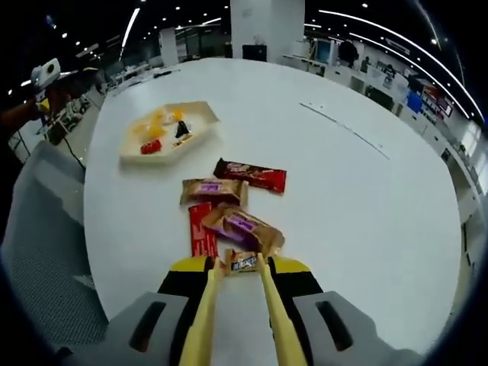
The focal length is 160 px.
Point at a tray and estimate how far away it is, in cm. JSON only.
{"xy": [200, 120], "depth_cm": 32.0}
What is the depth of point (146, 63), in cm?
370.9
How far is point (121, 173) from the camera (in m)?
0.238
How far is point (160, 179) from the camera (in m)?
0.224
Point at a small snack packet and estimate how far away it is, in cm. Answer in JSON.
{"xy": [216, 191], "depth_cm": 18.4}
